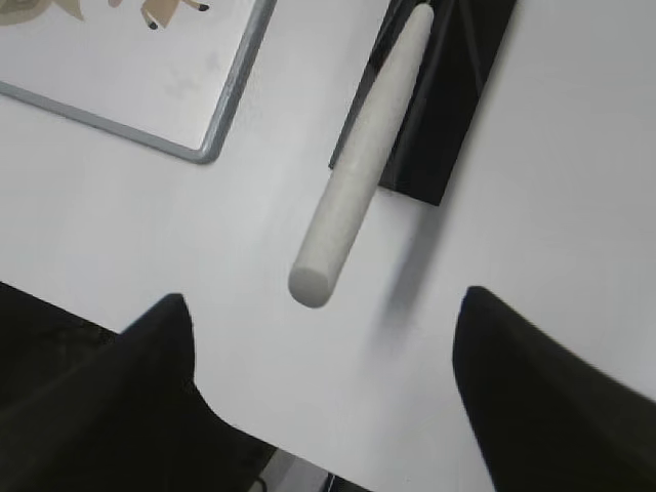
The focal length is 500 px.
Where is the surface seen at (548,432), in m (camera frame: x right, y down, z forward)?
(0.034, 0.032, 0.079)

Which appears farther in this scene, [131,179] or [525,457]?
[131,179]

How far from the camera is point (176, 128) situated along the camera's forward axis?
36.0cm

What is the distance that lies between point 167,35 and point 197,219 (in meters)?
0.14

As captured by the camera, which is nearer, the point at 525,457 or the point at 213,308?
the point at 525,457

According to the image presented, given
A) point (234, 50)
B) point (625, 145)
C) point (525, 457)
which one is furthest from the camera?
point (234, 50)

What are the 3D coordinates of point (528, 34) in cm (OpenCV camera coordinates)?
(13.2, -12.8, 33.7)

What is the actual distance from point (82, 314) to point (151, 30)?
21.1 centimetres

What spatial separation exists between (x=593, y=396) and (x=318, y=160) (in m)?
0.29

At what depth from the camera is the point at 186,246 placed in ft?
1.18

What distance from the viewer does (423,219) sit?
0.34 metres

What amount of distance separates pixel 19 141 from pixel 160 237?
0.435ft

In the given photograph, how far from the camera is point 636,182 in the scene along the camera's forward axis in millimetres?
323

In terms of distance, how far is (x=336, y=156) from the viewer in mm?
345

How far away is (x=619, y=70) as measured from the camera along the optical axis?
1.077 ft

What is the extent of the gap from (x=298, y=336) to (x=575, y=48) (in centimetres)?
26.5

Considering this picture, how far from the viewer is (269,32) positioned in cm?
36.2

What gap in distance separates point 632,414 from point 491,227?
27.1 cm

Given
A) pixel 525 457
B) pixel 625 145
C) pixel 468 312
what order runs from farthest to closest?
pixel 625 145 > pixel 468 312 > pixel 525 457

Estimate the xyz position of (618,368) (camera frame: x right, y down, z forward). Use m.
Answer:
(0.181, 0.089, 0.318)

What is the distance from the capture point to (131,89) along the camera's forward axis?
36.6cm

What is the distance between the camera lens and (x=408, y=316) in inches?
13.22
